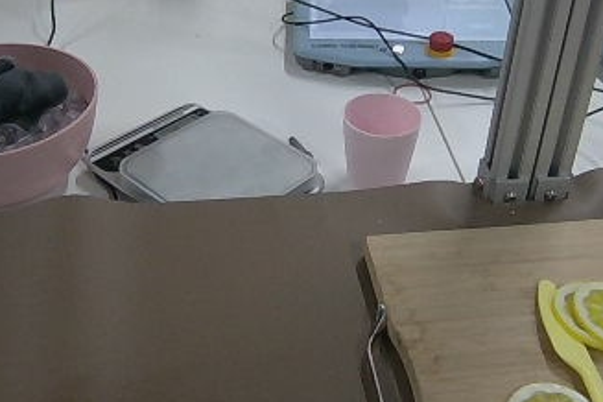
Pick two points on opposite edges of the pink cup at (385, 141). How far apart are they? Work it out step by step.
Real span: about 6.4 cm
Edge pixels: (345, 141), (415, 141)
Apparent span = 415 - 345 = 70 px
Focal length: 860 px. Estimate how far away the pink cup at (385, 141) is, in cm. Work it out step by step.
Depth = focal length * real span / apparent span = 860 * 6.4 / 70 = 78.6 cm
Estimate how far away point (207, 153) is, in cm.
82.2
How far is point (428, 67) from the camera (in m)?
0.993
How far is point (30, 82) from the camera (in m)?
0.794
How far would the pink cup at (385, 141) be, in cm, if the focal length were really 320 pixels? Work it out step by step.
Depth = focal length * real span / apparent span = 320 * 6.4 / 70 = 29.3 cm
